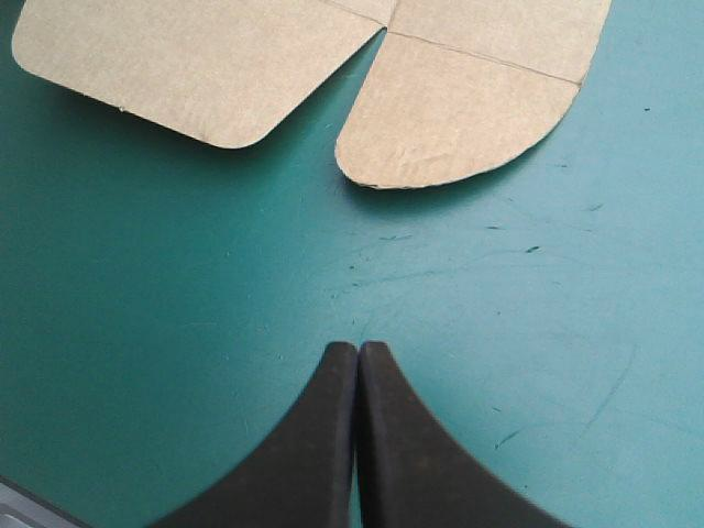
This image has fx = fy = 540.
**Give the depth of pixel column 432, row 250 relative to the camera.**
Approx. 24.4 cm

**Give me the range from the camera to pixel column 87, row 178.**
Approx. 27.5 cm

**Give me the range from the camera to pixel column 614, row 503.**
Approx. 21.1 cm

